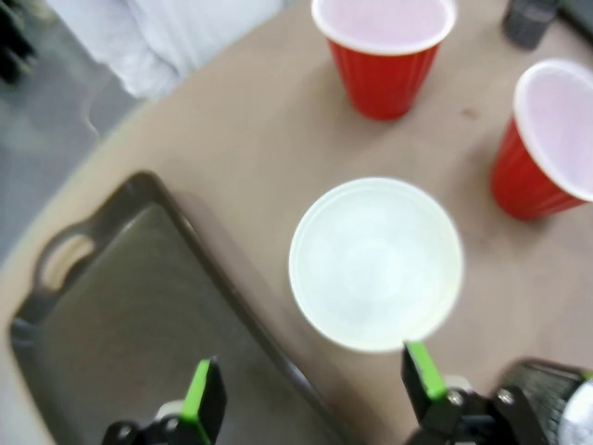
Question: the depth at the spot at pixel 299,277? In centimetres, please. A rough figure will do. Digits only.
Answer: 21

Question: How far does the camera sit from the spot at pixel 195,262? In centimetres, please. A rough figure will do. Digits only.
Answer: 28

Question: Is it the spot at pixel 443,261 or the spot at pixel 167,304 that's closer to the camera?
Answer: spot at pixel 443,261

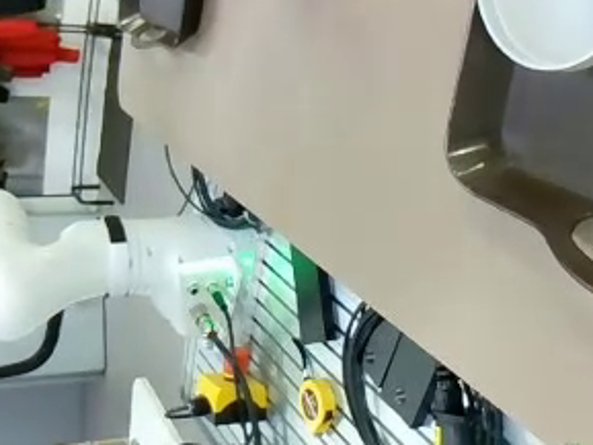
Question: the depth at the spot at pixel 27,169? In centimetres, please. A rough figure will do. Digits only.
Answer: 407

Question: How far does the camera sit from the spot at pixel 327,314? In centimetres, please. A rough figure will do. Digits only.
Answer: 88

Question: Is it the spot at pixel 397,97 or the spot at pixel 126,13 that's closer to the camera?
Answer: spot at pixel 397,97

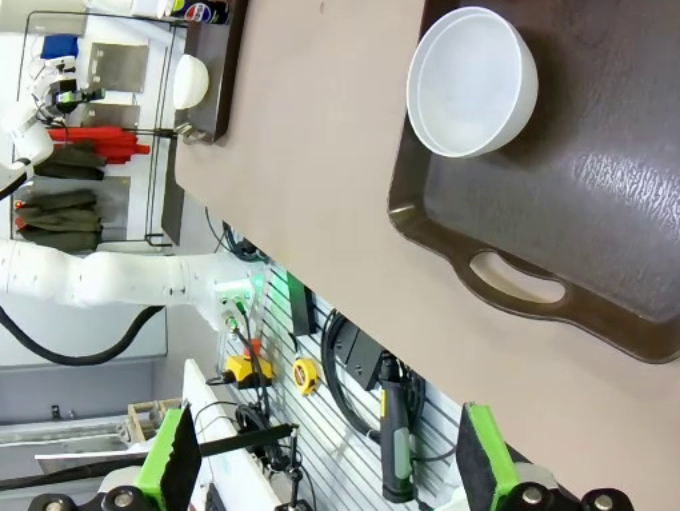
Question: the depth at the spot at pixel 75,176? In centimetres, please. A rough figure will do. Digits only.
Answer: 342

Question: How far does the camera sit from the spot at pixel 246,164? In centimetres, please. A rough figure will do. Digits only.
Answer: 76

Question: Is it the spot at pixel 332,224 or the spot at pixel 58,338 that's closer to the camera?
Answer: spot at pixel 332,224

